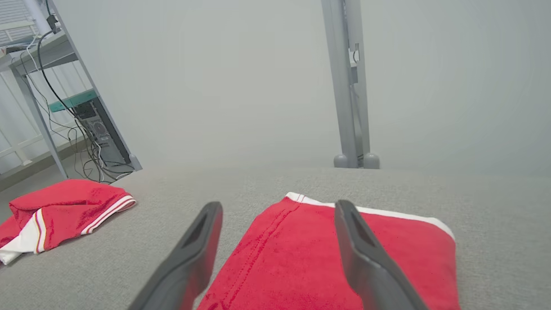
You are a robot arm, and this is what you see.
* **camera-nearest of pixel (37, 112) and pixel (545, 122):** Pixel (545, 122).
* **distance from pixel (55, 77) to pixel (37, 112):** 56.5 cm.
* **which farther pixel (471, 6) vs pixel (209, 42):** Pixel (209, 42).
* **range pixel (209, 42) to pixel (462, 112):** 63.9 cm.
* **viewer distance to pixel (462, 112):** 57.7 cm.
